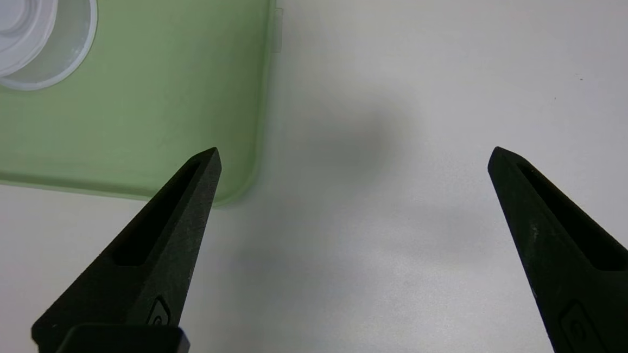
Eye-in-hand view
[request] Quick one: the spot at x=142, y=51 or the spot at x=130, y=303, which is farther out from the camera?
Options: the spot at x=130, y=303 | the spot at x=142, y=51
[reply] the spot at x=142, y=51
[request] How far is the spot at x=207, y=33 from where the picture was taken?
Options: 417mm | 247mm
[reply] 247mm
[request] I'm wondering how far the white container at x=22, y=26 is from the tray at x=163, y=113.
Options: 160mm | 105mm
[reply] 105mm
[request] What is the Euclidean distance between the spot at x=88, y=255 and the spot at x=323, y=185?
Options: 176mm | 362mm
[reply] 176mm
